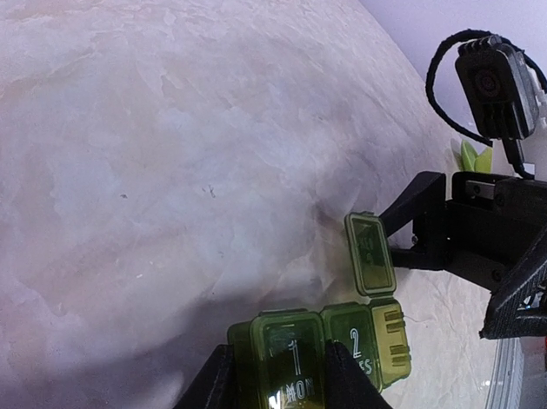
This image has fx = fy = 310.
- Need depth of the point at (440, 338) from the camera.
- about 19.0 cm
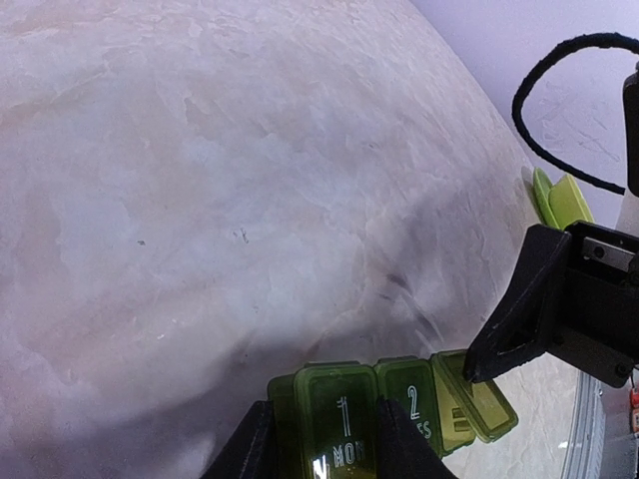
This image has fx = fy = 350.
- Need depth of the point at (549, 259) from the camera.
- about 12.3 cm
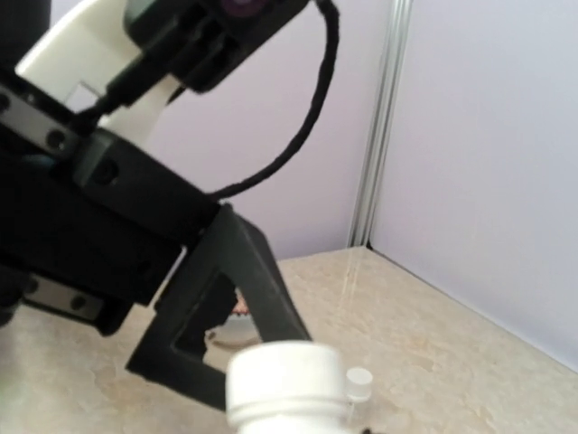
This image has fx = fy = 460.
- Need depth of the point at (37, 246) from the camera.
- about 12.7 cm
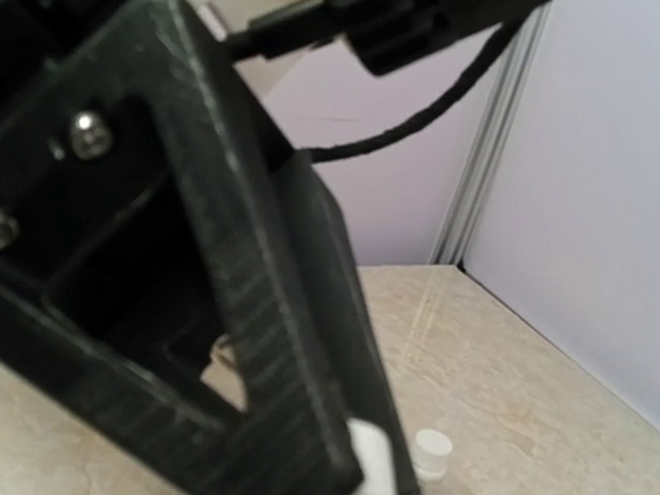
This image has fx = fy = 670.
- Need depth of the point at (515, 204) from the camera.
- about 91.3 cm
